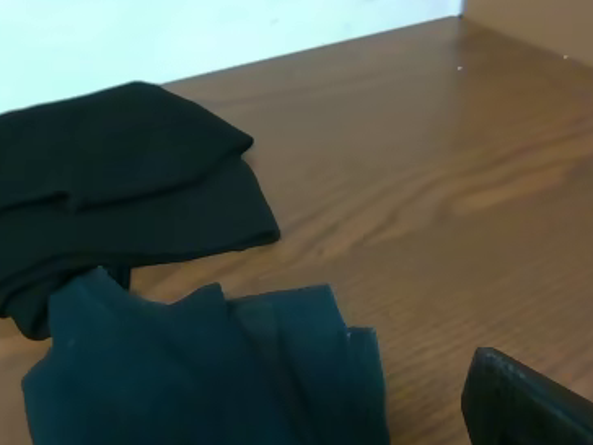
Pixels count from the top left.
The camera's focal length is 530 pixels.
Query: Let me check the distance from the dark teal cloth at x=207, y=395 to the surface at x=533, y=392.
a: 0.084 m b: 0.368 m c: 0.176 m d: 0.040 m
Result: c: 0.176 m
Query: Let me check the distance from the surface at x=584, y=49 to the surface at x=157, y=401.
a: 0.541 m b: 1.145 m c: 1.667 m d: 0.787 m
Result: a: 0.541 m
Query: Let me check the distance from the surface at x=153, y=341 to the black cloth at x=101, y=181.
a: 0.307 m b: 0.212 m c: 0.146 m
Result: c: 0.146 m
